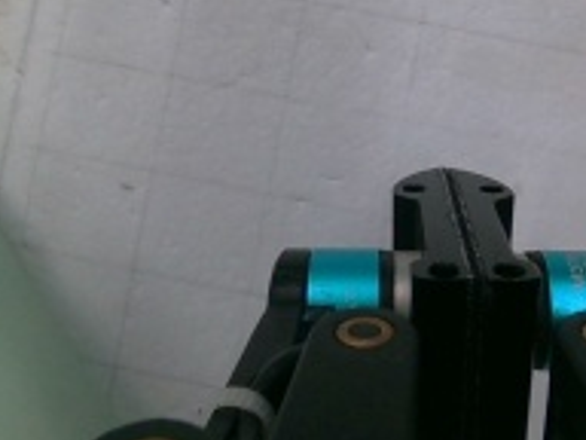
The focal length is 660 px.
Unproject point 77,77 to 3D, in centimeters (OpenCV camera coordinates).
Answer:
(-4.3, -2.9, 14.0)

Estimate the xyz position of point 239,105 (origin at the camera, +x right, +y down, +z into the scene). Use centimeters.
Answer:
(-1.0, -2.3, 13.4)

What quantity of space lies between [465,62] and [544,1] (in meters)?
0.020

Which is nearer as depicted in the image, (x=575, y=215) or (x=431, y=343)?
(x=431, y=343)

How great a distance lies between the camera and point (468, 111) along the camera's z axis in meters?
0.127

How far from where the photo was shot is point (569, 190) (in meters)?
0.124

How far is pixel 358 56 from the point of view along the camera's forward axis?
0.428 ft

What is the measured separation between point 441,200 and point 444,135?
0.043 m

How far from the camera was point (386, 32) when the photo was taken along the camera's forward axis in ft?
0.425

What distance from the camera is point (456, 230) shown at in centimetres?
8.1

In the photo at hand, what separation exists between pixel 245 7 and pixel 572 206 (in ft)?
0.249

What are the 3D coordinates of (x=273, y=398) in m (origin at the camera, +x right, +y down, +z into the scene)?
(-0.002, 0.018, 0.068)

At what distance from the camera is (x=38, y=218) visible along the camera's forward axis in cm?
14.1

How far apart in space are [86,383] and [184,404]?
1.9 centimetres

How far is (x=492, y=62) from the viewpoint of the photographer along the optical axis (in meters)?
0.126

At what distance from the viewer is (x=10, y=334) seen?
131 millimetres

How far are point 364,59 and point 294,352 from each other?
0.075 metres

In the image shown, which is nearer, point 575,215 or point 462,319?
point 462,319

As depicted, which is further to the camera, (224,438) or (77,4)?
(77,4)

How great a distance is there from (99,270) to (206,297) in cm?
2.2

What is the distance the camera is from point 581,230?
12.3 centimetres
